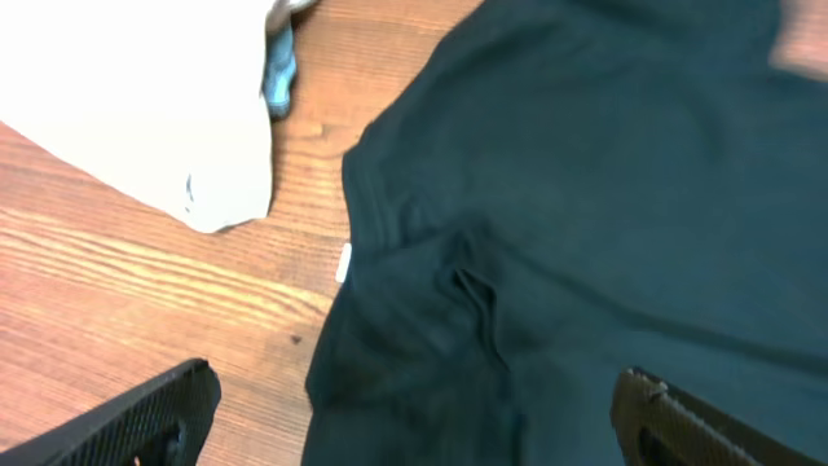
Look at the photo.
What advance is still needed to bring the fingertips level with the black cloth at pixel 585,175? approx. 0.202 m
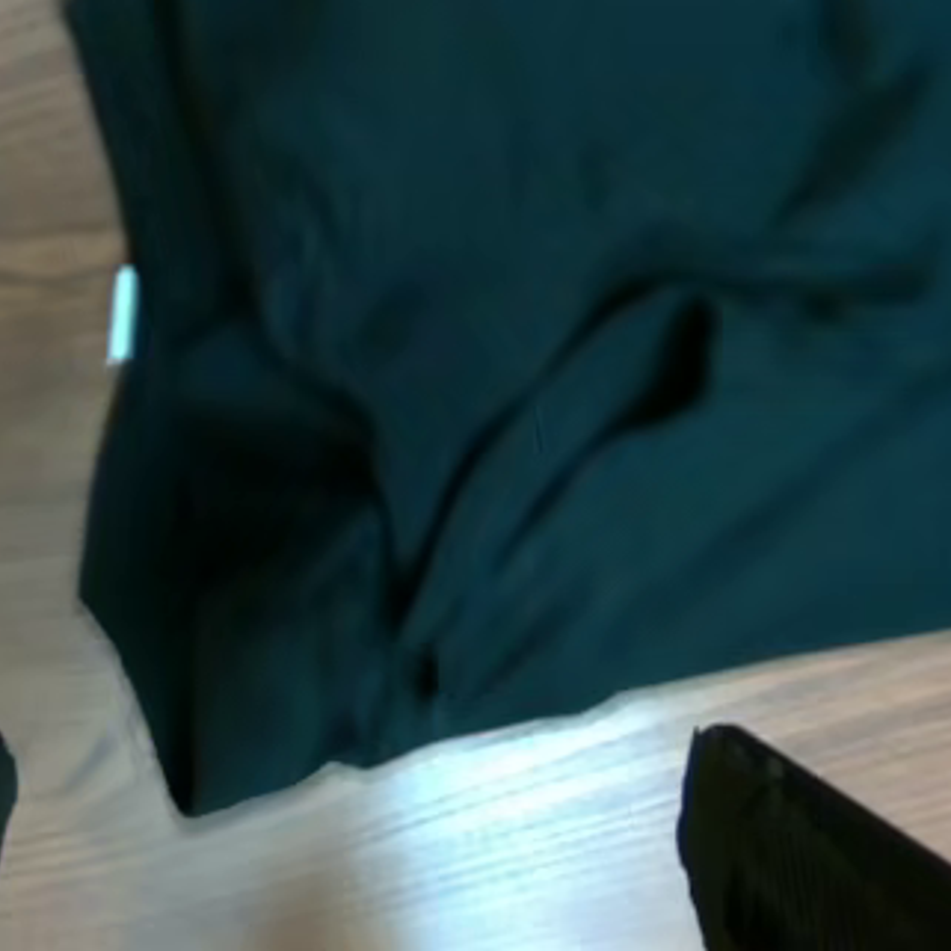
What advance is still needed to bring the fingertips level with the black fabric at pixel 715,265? approx. 0.178 m
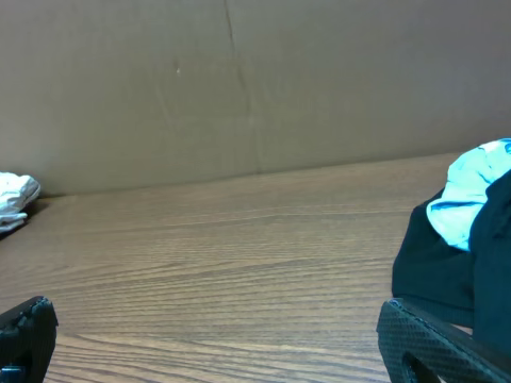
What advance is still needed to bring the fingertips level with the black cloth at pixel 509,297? approx. 0.138 m
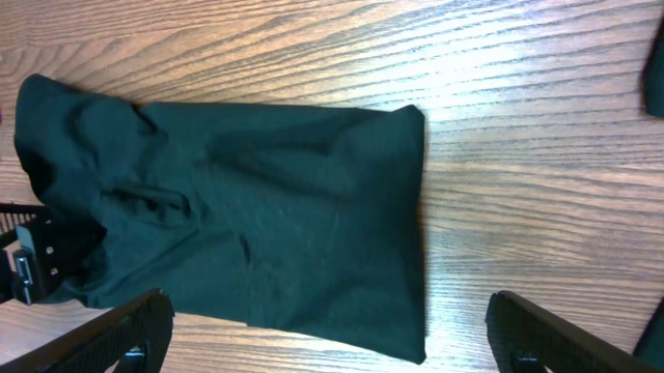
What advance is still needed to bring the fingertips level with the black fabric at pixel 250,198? approx. 0.191 m
